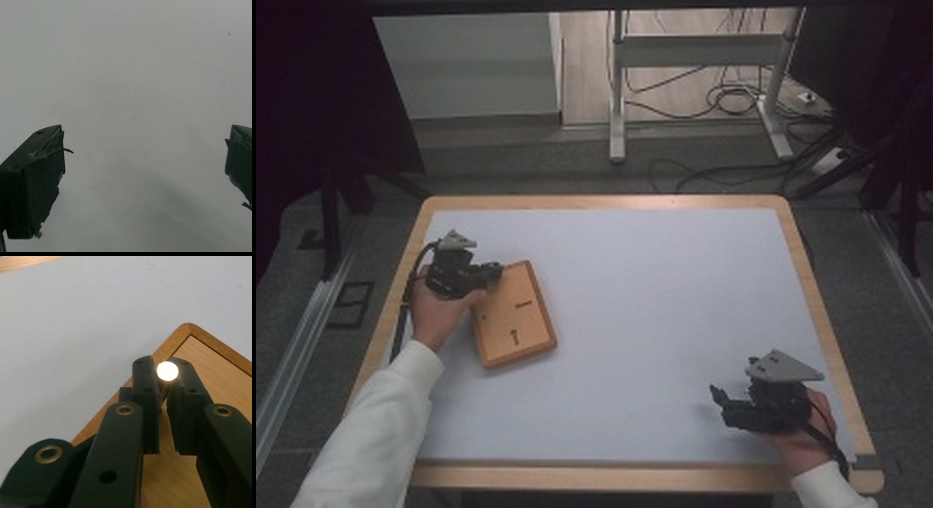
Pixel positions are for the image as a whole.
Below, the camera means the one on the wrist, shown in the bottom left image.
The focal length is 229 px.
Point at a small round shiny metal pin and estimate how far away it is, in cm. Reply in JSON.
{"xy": [167, 371], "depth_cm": 10.5}
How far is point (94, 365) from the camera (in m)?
0.178
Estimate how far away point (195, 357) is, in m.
0.185
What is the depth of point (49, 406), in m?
0.157
